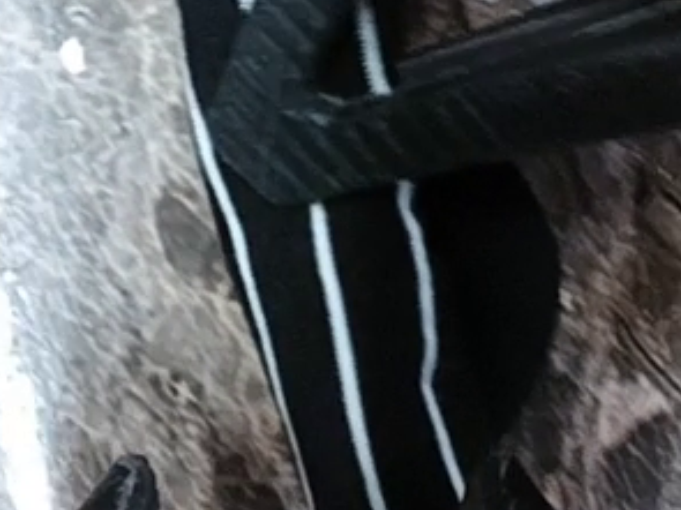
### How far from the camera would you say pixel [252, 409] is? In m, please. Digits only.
0.120

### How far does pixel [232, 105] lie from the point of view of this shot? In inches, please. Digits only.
3.7

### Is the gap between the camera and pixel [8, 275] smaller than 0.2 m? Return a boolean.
true

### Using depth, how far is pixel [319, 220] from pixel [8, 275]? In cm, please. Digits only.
4.8

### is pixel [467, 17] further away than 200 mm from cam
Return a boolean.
false

